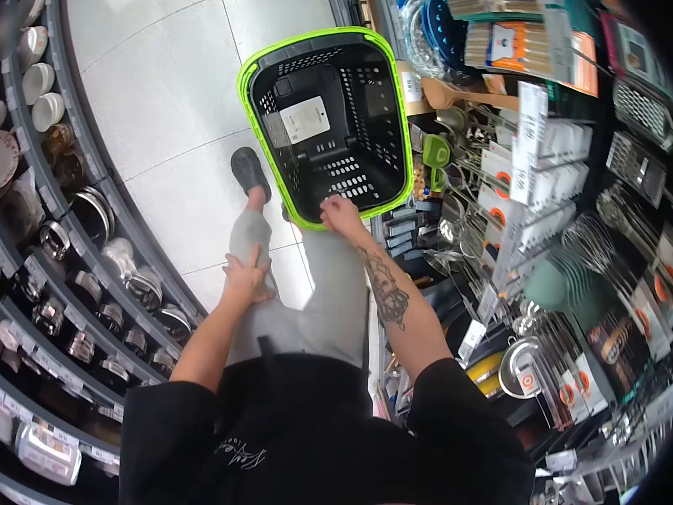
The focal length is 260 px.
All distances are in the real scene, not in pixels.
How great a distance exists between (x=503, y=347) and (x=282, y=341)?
2.580 feet

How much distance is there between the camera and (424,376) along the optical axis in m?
0.302

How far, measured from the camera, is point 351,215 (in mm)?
556

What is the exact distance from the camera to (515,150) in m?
0.291

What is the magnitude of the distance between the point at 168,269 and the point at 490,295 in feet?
4.308

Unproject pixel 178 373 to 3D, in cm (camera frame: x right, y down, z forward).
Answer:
(-20.4, 16.0, 26.9)

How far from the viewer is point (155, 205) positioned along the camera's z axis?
0.973m

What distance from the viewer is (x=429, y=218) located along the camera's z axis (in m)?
1.129

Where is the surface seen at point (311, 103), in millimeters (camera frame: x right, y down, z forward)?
(-79, -539, 831)

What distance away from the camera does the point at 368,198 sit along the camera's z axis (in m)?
0.800

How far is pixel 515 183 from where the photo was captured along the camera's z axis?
1.061 feet

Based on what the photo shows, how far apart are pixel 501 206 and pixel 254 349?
2.063 feet

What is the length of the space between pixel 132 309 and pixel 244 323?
2.390 ft

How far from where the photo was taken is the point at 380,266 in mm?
451

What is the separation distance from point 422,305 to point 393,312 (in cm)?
4.9

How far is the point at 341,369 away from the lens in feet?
1.762

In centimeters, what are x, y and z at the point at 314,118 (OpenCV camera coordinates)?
(-7.3, -49.9, 87.7)

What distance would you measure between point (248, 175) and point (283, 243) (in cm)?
41.9
